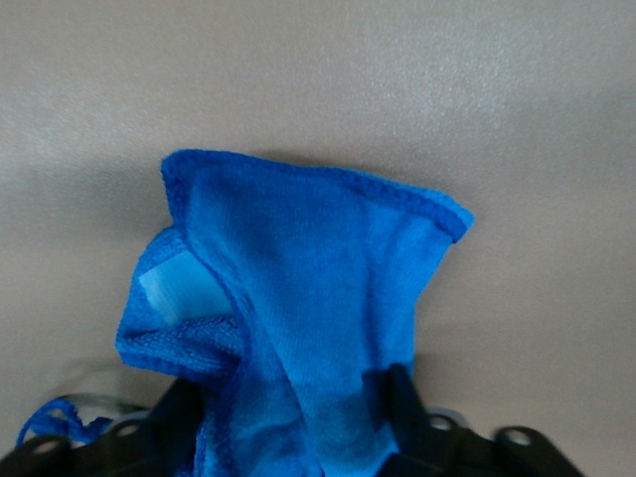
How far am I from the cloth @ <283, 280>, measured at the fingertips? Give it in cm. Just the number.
6.6

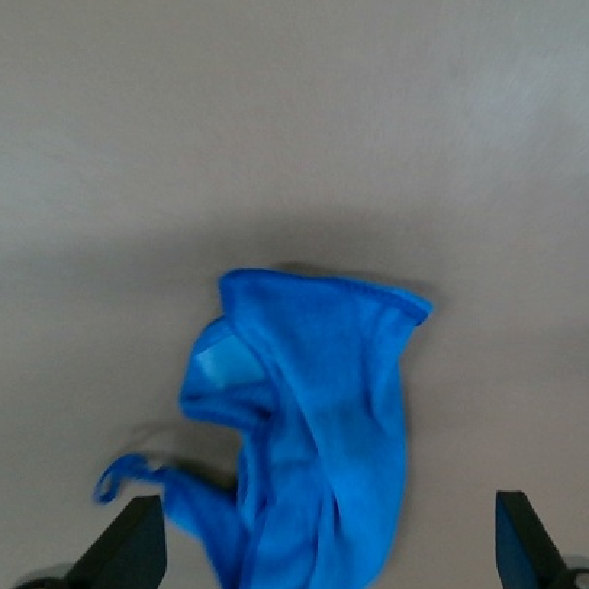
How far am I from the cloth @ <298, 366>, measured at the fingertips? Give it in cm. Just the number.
9.9

